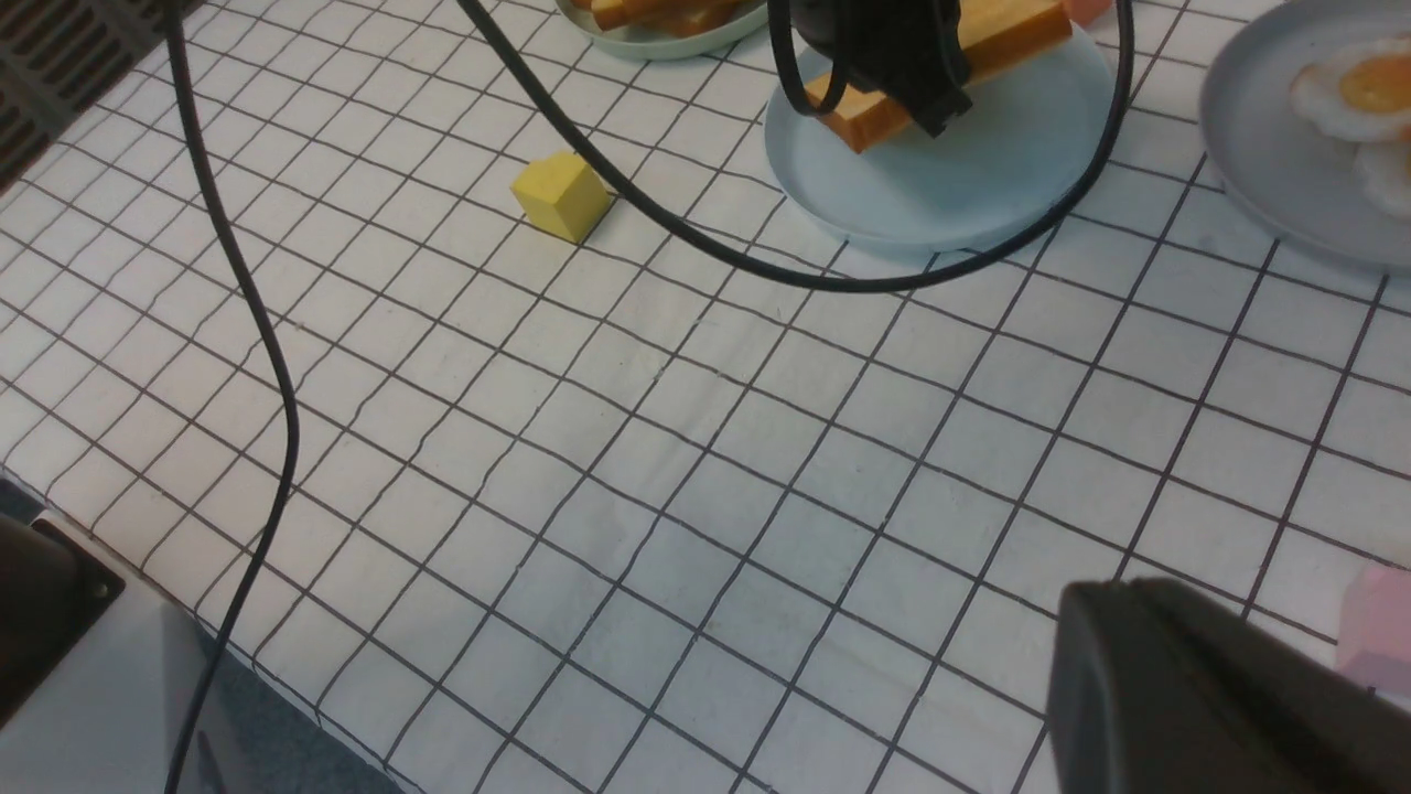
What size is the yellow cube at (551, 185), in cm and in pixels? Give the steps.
Actual span ~ 5.0 cm
Endpoints: (529, 163), (593, 227)
Span in pixels = sqrt((593 - 529)**2 + (227 - 163)**2) = 91 px
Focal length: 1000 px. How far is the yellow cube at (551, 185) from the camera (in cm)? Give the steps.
Distance = focal length * actual span / span in pixels = 1000 * 5.0 / 91 = 54.9 cm
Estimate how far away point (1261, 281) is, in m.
0.470
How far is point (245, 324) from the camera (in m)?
0.613
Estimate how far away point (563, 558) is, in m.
0.481
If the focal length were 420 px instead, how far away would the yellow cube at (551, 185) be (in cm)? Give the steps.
Distance = focal length * actual span / span in pixels = 420 * 5.0 / 91 = 23.1 cm
